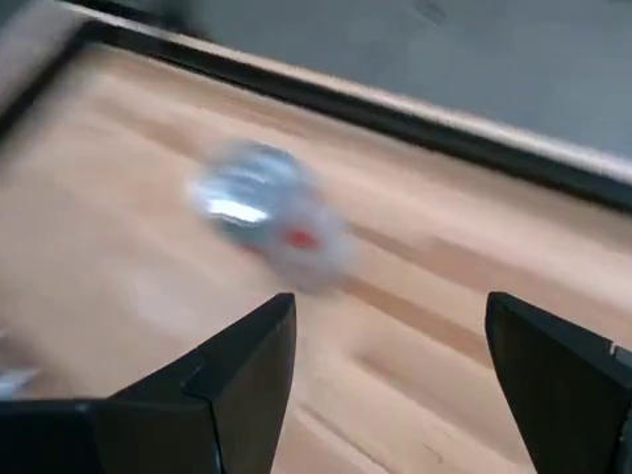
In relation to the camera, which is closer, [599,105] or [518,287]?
[518,287]

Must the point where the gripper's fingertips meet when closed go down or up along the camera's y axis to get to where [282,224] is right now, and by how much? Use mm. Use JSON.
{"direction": "up", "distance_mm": 25}

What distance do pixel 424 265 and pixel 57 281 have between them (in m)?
0.366

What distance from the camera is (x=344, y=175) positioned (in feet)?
1.256

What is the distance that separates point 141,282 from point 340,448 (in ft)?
0.784

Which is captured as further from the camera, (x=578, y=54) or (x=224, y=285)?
(x=578, y=54)

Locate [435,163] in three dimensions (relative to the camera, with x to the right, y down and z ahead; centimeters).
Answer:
(10.2, -6.2, 35.6)

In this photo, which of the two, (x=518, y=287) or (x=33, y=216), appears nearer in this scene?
(x=518, y=287)

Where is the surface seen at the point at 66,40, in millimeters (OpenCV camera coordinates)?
(-343, -272, 621)

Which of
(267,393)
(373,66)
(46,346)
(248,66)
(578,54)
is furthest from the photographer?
(373,66)

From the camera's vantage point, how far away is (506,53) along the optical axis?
1.414 meters

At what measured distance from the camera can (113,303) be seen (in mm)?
414

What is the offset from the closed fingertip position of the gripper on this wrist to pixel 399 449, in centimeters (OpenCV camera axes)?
(3.4, 12.2, 16.9)

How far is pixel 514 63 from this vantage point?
1386mm

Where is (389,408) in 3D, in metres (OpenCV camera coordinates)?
(0.051, 0.118, 0.290)

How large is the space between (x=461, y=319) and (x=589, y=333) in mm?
231

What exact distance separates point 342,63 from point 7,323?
1.474 m

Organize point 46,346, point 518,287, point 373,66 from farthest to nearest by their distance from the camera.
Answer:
point 373,66
point 46,346
point 518,287

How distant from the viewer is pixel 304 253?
274 millimetres

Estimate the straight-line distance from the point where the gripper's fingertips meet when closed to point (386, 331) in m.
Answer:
0.214

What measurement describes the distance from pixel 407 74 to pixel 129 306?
4.545ft

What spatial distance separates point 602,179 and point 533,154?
5.2 centimetres

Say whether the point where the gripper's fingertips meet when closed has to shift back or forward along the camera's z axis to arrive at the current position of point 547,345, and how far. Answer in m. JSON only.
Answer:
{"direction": "back", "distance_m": 0.034}

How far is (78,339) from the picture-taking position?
1.346 ft

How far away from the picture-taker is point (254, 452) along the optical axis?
0.252 ft

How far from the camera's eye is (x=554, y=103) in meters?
1.276

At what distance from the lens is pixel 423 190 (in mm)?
349
